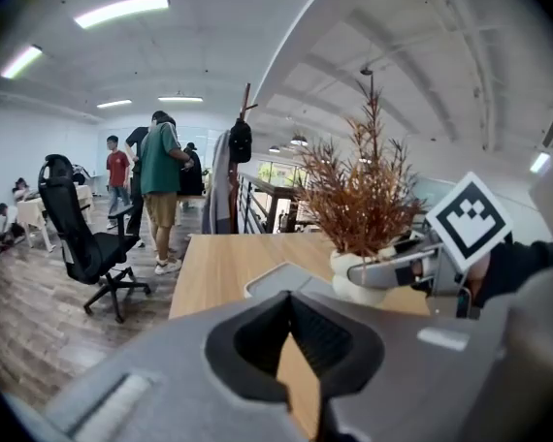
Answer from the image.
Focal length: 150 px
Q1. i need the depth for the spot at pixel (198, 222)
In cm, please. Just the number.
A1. 275.9

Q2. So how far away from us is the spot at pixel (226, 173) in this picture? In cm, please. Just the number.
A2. 96.2

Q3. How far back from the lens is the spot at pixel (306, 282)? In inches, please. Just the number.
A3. 18.3

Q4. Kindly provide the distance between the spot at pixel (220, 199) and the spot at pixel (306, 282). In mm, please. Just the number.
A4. 802

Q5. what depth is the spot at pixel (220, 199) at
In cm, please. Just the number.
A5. 98.7

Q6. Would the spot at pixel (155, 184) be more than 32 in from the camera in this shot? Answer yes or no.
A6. Yes.

